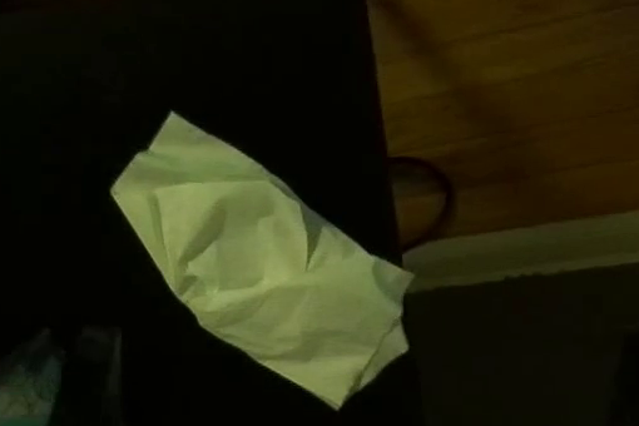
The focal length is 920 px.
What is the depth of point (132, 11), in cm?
58.4
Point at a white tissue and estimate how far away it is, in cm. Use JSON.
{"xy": [273, 278], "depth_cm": 61.4}
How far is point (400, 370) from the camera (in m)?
0.639
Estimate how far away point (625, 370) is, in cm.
15.9
